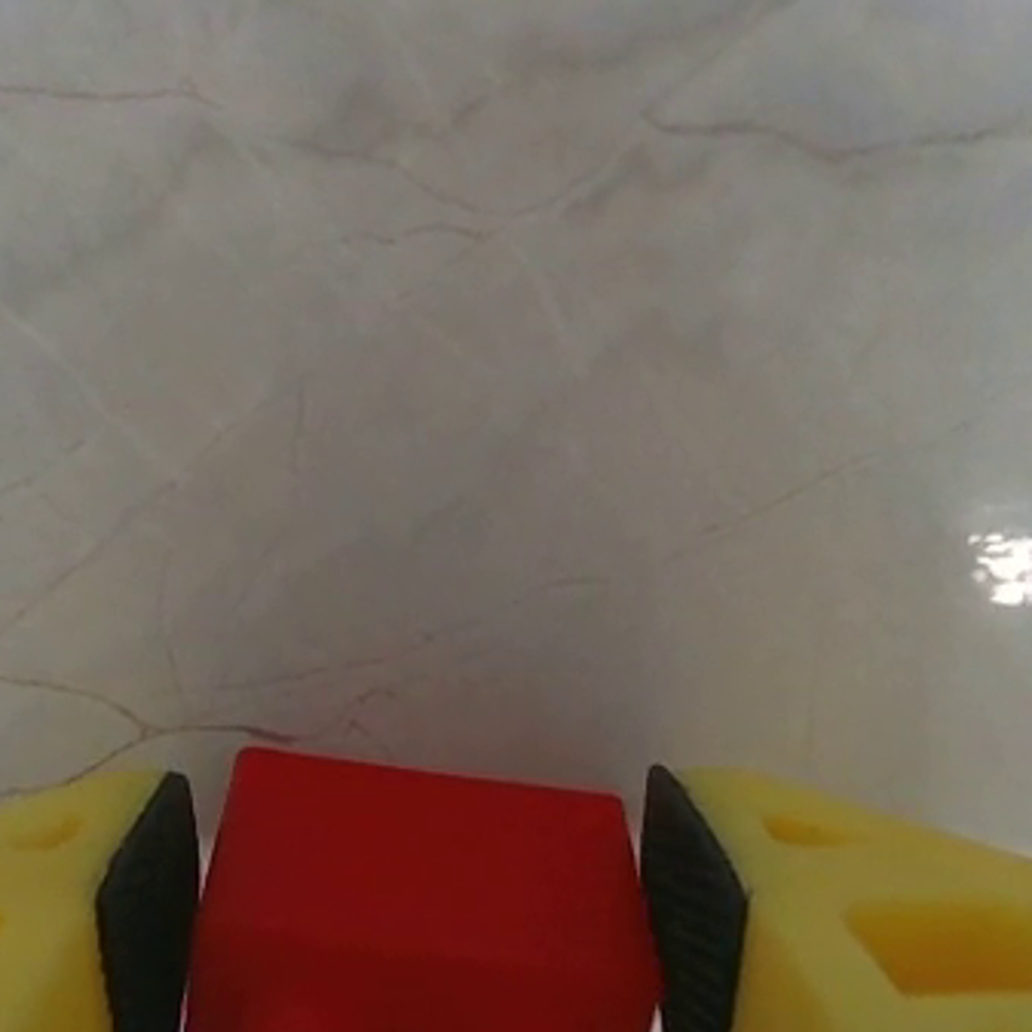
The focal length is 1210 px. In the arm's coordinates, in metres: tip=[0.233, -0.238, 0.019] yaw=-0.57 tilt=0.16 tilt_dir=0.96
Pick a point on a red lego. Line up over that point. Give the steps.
Red lego: pixel (411, 975)
Going straight down, the gripper lands at: (418, 832)
Error right in the picture: about -0.001 m
Error up in the picture: about -0.001 m
Picture right, in the arm's axes = (cos(yaw), sin(yaw)) = (cos(-0.57), sin(-0.57)) = (0.842, -0.540)
Picture up, in the arm's axes = (-sin(yaw), cos(yaw)) = (0.540, 0.842)
Move = error right * picture right + error up * picture up = -0.001 * (0.842, -0.540) + (-0.001) * (0.540, 0.842) = (-0.001, 0.000) m
Goal = tip + move = (0.233, -0.238) + (-0.001, 0.000) = (0.232, -0.238) m
Length of the move = sqrt((-0.001)^2 + 0.000^2) = 0.001 m
Already lined up (within 0.02 m)? 0.001 < 0.02, so yes
